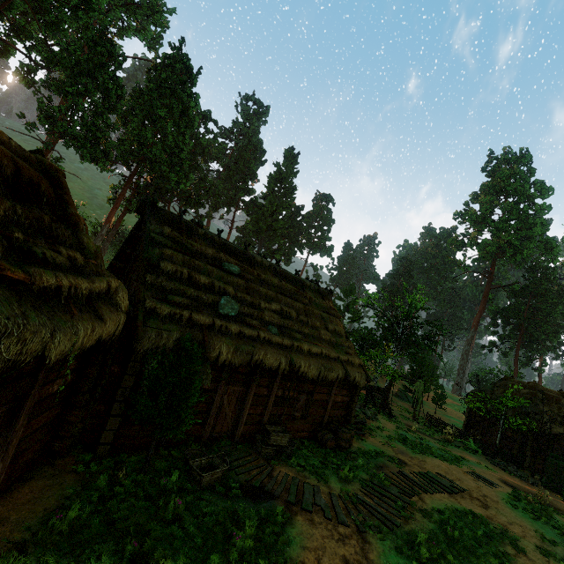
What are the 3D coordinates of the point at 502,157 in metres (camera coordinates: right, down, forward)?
(47.65, -26.92, 60.88)

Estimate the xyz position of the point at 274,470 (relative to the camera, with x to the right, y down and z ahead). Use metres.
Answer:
(-0.26, 6.41, 9.61)

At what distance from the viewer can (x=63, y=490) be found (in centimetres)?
603

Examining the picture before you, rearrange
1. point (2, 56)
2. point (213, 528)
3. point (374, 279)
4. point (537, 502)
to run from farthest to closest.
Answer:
point (374, 279) → point (2, 56) → point (537, 502) → point (213, 528)

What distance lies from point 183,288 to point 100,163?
2720 cm

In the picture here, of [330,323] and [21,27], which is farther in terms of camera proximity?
[21,27]

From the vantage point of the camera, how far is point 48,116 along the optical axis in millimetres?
24781

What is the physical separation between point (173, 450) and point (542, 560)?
12625 millimetres

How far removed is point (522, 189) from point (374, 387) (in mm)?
58223

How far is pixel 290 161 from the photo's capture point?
181 ft

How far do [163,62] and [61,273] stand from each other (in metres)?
40.8

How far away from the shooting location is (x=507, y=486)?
51.0 ft

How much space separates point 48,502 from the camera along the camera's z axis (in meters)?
5.62

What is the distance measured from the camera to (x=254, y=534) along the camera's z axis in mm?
6086

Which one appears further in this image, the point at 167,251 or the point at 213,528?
the point at 167,251

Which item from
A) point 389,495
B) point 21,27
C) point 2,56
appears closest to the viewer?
point 389,495

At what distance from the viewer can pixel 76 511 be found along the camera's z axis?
5453mm

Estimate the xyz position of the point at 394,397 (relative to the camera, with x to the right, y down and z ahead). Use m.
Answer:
(15.65, 16.02, 39.28)

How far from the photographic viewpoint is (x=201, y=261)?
1167cm

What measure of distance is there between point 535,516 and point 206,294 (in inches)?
664

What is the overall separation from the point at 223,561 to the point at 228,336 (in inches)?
227

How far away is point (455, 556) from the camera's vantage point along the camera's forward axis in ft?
26.5

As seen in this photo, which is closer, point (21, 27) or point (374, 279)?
point (21, 27)
